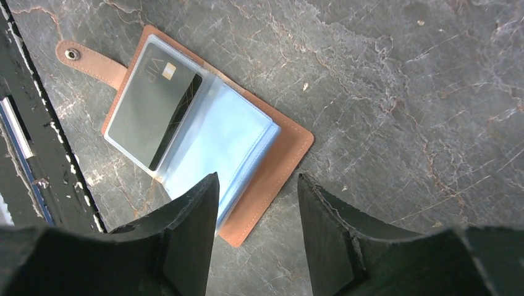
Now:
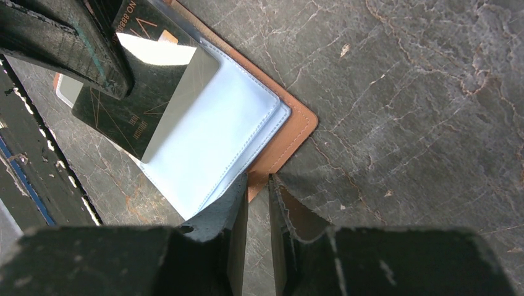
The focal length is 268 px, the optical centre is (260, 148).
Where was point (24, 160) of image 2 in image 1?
[45, 184]
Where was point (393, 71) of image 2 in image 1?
[338, 99]
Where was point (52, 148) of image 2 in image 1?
[74, 172]
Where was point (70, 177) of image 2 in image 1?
[85, 197]
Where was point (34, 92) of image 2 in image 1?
[68, 125]
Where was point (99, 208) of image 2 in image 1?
[108, 224]
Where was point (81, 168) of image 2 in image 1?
[97, 187]
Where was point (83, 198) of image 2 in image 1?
[94, 216]
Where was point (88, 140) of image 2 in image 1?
[107, 162]
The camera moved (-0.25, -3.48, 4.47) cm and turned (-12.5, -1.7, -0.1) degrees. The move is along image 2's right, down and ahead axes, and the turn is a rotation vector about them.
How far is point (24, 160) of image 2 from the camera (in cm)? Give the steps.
In image 1: (45, 184)
Lens distortion: small
Corrected for the turn = (45, 184) rotated by (12.5, 1.7, 0.1) degrees = (59, 125)
Parallax in x = 59 - 24 = 35 px
Pixels from centre = 59 - 260 = -201 px
Depth = (focal length * move right - pixels from centre * move ahead) / parallax = (268 * (-0.25) - (-201) * 4.47) / 35 = (-67 - (-898.47)) / 35 = 831.47 / 35 = 23.8 cm
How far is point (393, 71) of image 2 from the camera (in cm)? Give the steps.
In image 1: (338, 99)
Lens distortion: small
Corrected for the turn = (338, 99) rotated by (12.5, 1.7, 0.1) degrees = (353, 34)
Parallax in x = 353 - 393 = -40 px
Pixels from centre = 353 - 260 = 93 px
Depth = (focal length * move right - pixels from centre * move ahead) / parallax = (268 * (-0.25) - 93 * 4.47) / (-40) = (-67 - 415.71) / (-40) = -482.71 / (-40) = 12.1 cm
